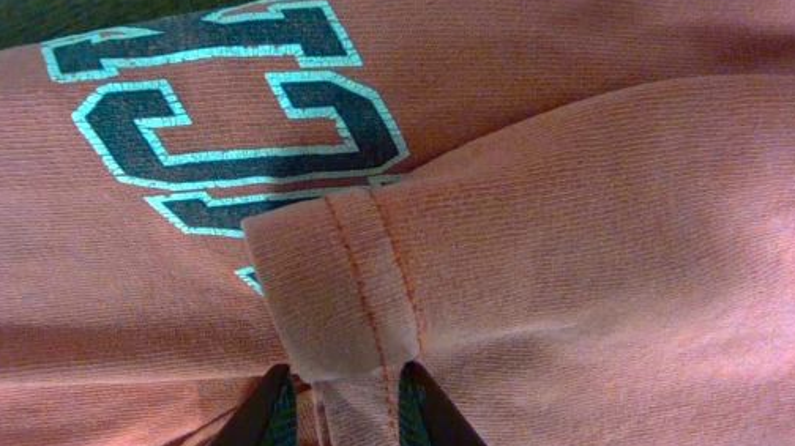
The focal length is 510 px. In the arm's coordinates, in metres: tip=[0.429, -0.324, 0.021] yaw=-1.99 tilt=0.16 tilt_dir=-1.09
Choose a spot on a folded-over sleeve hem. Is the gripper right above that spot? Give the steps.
Folded-over sleeve hem: at (336, 279)
Where the gripper would land: (348, 389)
Gap right in the image ≈ -0.002 m
Gap up in the image ≈ 0.025 m
Image right, in the arm's axes = (cos(yaw), sin(yaw)) = (cos(-1.99), sin(-1.99)) = (-0.407, -0.913)
Image up, in the arm's axes = (-sin(yaw), cos(yaw)) = (0.913, -0.407)
Move = gap right · image right + gap up · image up = -0.002 · (-0.407, -0.913) + 0.025 · (0.913, -0.407) = (0.024, -0.008) m
Target = tip + move = (0.429, -0.324) + (0.024, -0.008) = (0.453, -0.332) m
Length of the move = √(0.024² + (-0.008)²) = 0.025 m
Lined up (within 0.02 m)? 0.025 ≥ 0.02, so no
